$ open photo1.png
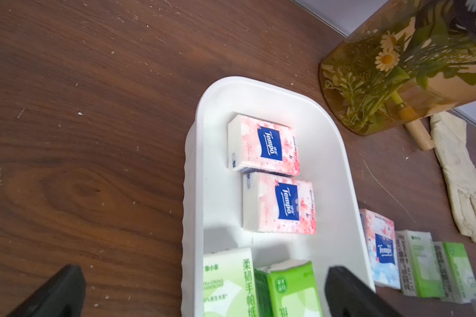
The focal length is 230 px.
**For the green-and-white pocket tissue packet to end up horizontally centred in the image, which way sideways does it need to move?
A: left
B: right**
A

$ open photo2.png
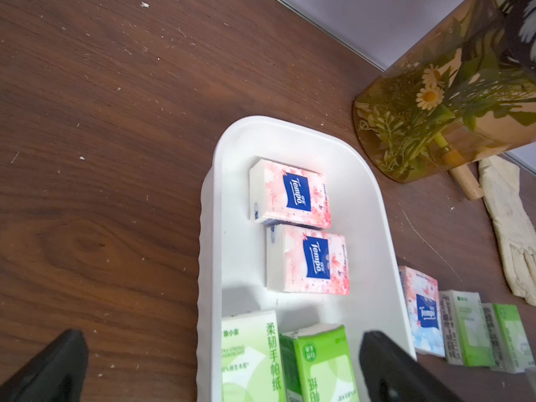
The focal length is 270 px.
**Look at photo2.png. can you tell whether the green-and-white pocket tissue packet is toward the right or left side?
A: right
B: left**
A

